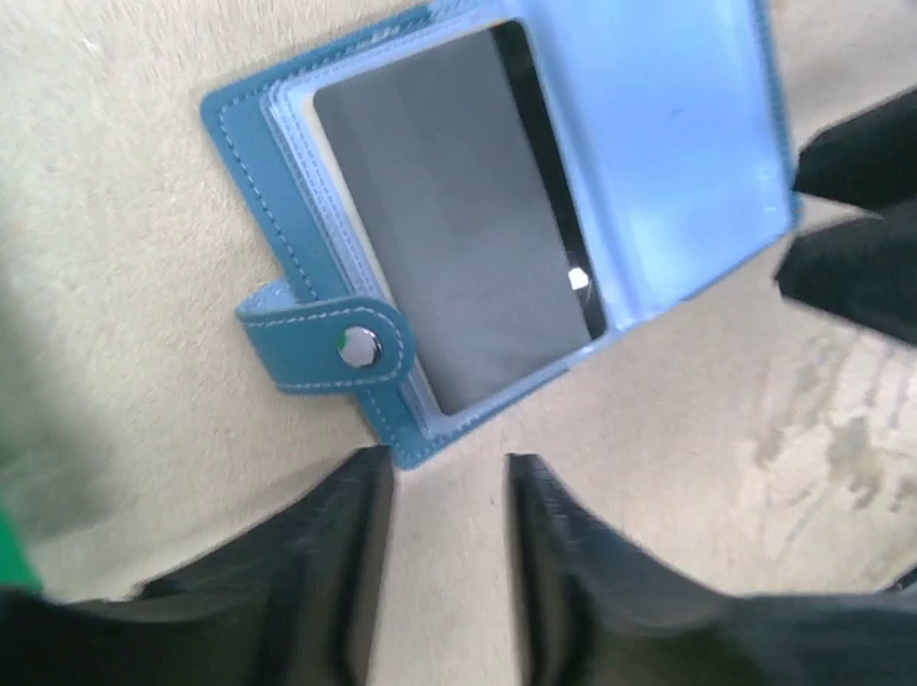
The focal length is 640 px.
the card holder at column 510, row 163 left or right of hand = Right.
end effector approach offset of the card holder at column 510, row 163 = 6.0 centimetres.
